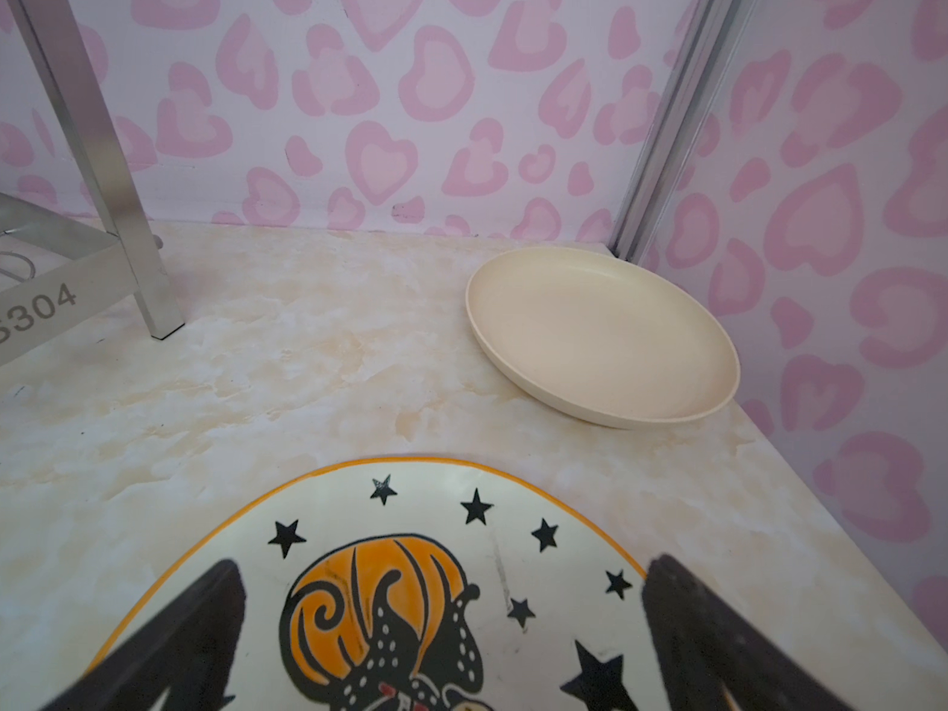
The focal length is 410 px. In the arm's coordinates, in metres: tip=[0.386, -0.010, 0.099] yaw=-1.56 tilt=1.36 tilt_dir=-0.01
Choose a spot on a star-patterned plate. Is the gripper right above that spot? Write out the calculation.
Star-patterned plate: at (434, 588)
Spot straight below the gripper: (417, 689)
Error right in the picture ~ 0.006 m
Error up in the picture ~ 0.032 m
Picture right, in the arm's axes = (cos(yaw), sin(yaw)) = (cos(-1.56), sin(-1.56)) = (0.011, -1.000)
Picture up, in the arm's axes = (-sin(yaw), cos(yaw)) = (1.000, 0.011)
Move = error right * picture right + error up * picture up = 0.006 * (0.011, -1.000) + 0.032 * (1.000, 0.011) = (0.032, -0.006) m
Target = tip + move = (0.386, -0.010) + (0.032, -0.006) = (0.418, -0.016) m
Distance to move = sqrt(0.032**2 + (-0.006)**2) = 0.033 m
Lined up (within 0.02 m)? 0.033 >= 0.02, so no
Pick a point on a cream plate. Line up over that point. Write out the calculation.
Cream plate: at (599, 338)
Spot straight below the gripper: (417, 689)
Error right in the picture ~ 0.139 m
Error up in the picture ~ 0.219 m
Picture right, in the arm's axes = (cos(yaw), sin(yaw)) = (cos(-1.56), sin(-1.56)) = (0.011, -1.000)
Picture up, in the arm's axes = (-sin(yaw), cos(yaw)) = (1.000, 0.011)
Move = error right * picture right + error up * picture up = 0.139 * (0.011, -1.000) + 0.219 * (1.000, 0.011) = (0.221, -0.137) m
Target = tip + move = (0.386, -0.010) + (0.221, -0.137) = (0.607, -0.147) m
Distance to move = sqrt(0.221**2 + (-0.137)**2) = 0.260 m
Lined up before moving (within 0.02 m)? 0.260 >= 0.02, so no
